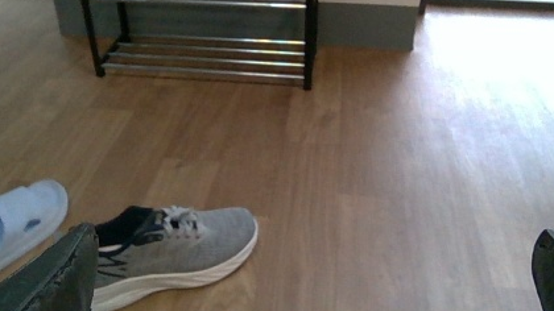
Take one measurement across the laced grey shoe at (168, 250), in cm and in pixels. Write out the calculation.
Real size ≈ 11.0 cm
Edge pixels: (157, 209), (179, 288)
Apparent size = √((179 - 157)² + (288 - 209)²) = 82 px
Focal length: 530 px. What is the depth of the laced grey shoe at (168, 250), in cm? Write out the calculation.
Depth = focal length · real size / apparent size = 530 · 11.0 / 82 = 71.1 cm
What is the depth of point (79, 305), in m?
0.09
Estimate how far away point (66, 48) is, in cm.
140.5
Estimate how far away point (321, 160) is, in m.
0.96
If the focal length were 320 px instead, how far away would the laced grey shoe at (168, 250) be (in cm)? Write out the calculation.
Depth = focal length · real size / apparent size = 320 · 11.0 / 82 = 42.9 cm
